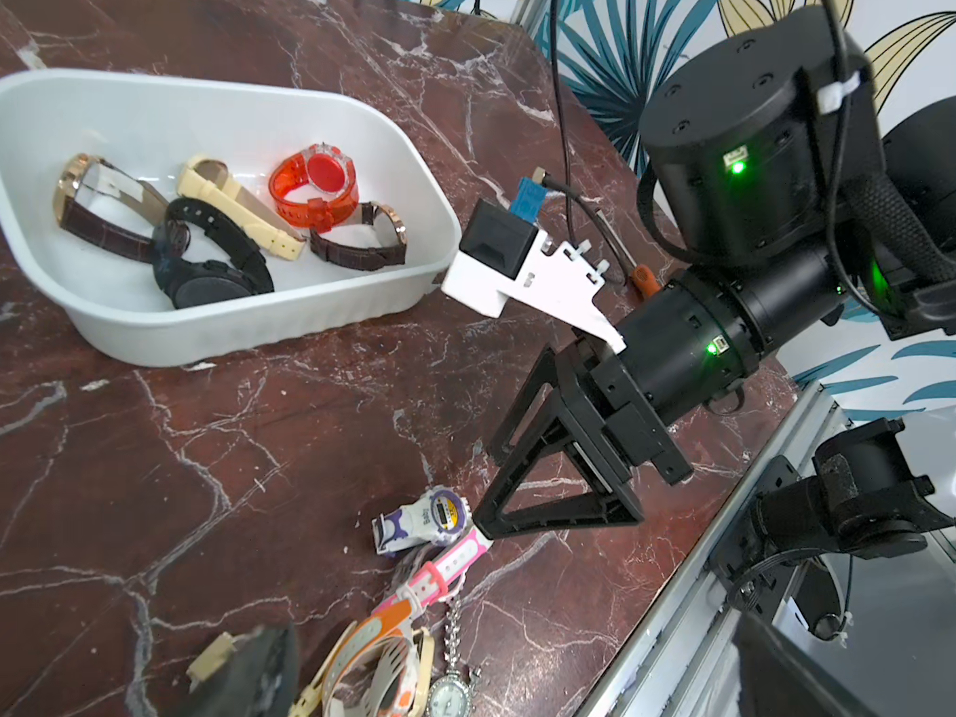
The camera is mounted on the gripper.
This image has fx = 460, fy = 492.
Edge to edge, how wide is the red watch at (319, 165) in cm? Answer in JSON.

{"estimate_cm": 6.9}

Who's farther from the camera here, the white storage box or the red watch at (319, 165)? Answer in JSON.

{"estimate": "red watch"}

